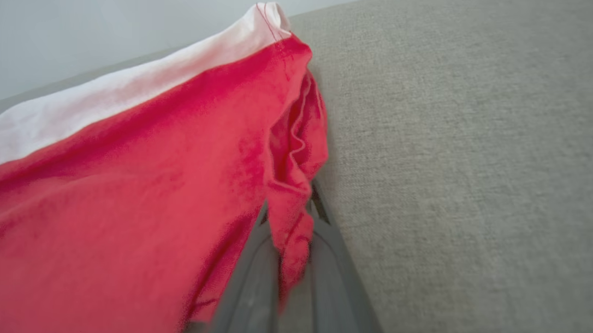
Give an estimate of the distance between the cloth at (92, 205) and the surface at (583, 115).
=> 23.6 cm.
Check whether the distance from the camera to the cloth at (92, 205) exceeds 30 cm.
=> No.
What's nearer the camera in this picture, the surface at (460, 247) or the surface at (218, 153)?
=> The surface at (460, 247).
